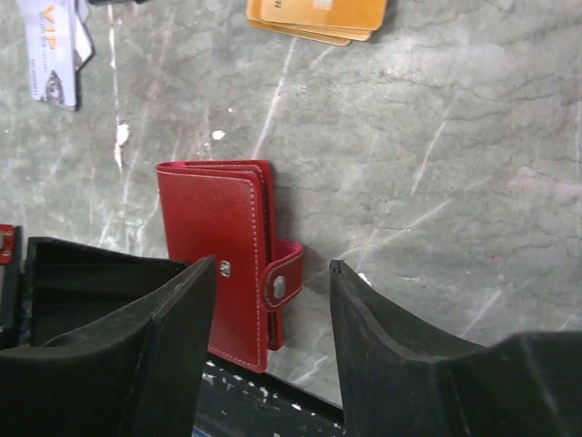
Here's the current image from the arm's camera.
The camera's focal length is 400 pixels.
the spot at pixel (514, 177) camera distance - 5.7 inches.
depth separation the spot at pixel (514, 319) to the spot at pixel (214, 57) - 1.8 inches.
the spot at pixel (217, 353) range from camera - 8.7 inches.
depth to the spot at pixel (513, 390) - 1.4 inches.
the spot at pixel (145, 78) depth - 9.0 inches.
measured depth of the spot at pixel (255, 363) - 8.1 inches.
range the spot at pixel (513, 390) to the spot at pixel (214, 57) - 7.9 inches.
